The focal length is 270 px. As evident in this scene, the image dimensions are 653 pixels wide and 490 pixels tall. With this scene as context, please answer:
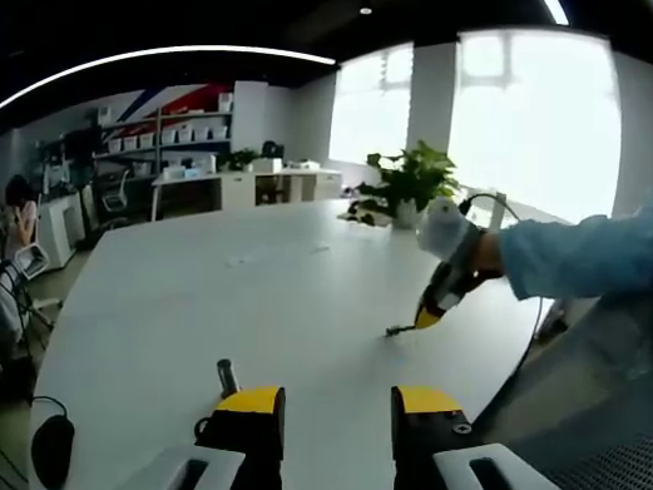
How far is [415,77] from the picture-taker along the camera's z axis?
2630 millimetres

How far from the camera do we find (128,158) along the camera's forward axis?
3.987 meters

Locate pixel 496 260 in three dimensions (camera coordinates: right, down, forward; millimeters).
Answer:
(216, 14, 288)

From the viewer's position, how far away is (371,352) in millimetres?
371

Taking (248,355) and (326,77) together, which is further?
(326,77)

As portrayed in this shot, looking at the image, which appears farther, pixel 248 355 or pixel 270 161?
pixel 270 161

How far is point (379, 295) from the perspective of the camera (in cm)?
53.3

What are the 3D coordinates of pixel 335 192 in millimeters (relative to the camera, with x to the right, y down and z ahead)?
(115, -702, 3496)

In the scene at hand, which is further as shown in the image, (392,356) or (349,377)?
(392,356)

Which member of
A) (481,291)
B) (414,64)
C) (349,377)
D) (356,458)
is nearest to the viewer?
(356,458)

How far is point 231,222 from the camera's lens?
957 millimetres

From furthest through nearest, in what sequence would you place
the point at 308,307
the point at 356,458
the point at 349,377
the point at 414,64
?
the point at 414,64 > the point at 308,307 > the point at 349,377 > the point at 356,458

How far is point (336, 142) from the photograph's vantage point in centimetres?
426.0

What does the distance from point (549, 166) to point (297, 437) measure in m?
2.555

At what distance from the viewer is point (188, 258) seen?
2.105ft

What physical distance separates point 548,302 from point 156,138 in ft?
18.954

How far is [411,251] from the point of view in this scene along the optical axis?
2.616 feet

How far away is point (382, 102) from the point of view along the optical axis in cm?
328.5

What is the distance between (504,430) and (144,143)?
19.158 feet

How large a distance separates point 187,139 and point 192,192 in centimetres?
117.8

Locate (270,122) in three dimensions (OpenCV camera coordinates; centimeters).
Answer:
(-118.5, -260.4, 509.6)

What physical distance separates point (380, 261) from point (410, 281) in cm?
12.0

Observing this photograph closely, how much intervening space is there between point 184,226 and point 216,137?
15.049 ft
